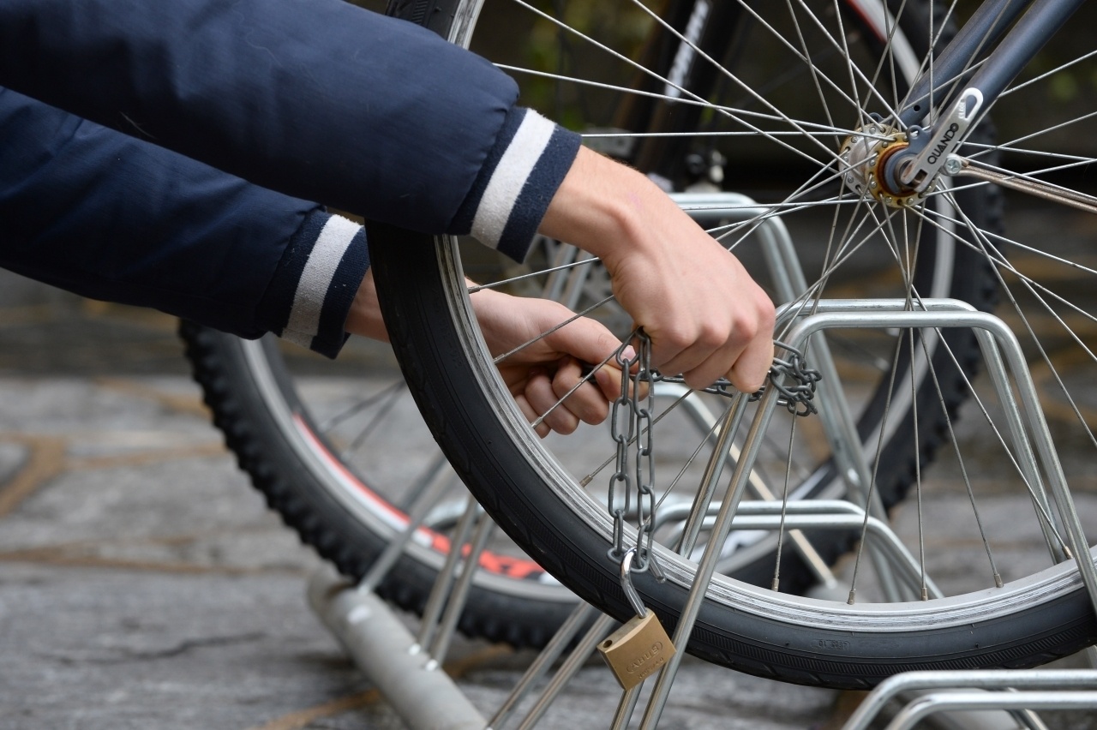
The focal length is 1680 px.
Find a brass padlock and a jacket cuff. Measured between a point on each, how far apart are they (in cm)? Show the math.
Brass padlock: at (637, 637), depth ≈ 111.1 cm
Jacket cuff: at (517, 183), depth ≈ 101.0 cm
Offset in the image plane ≈ 29.9 cm
Depth offset = 111.1 - 101.0 = 10.1 cm
Distance = √(offset in the image plane² + depth offset²) = √(29.9² + 10.1²) = 31.6 cm
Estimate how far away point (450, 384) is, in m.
1.118
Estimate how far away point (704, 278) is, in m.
1.042
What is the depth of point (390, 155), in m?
0.989
